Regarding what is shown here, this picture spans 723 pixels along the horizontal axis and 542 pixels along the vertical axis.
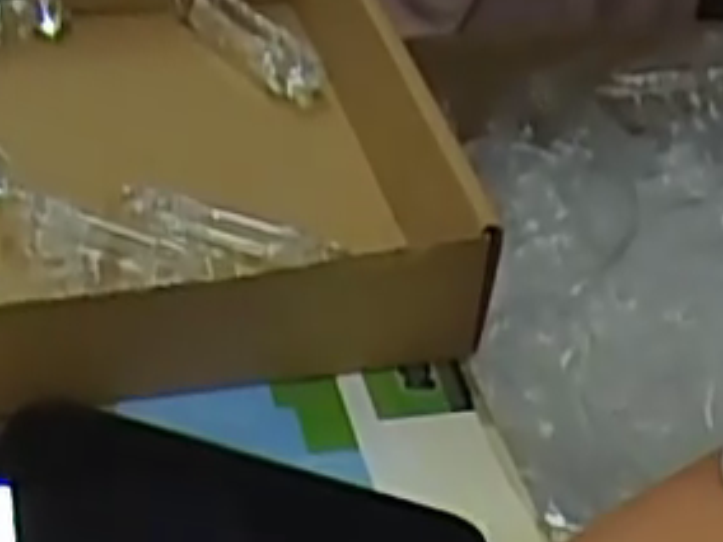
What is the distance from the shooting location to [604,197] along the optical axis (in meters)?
0.757

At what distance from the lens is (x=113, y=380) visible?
0.471 metres

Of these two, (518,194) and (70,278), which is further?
(518,194)

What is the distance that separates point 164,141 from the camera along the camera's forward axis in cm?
68.6

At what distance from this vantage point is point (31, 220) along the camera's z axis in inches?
20.73

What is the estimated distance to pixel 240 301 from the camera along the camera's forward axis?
1.502 feet

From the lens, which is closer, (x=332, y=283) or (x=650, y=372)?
(x=332, y=283)

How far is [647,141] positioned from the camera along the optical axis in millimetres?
859

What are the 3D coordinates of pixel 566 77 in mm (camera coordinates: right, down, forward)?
(118, -111, 849)

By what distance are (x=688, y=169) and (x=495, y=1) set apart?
159mm

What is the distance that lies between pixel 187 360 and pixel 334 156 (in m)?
0.210

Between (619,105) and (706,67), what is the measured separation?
0.054 metres

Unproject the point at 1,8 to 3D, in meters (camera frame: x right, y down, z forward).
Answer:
(-0.165, -0.120, 0.660)

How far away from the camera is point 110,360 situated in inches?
18.28

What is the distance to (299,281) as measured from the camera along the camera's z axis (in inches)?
18.03

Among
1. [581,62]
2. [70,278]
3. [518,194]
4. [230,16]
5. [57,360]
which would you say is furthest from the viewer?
[581,62]

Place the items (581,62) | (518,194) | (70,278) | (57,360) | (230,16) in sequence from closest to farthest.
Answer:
(57,360)
(70,278)
(230,16)
(518,194)
(581,62)

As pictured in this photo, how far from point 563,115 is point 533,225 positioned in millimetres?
102

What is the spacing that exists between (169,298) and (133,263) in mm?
57

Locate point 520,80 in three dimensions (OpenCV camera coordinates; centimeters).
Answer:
(9.1, -11.0, 84.7)

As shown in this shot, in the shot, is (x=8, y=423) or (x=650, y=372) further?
(x=650, y=372)

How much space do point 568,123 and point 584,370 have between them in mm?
229

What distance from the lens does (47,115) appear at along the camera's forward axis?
0.687m
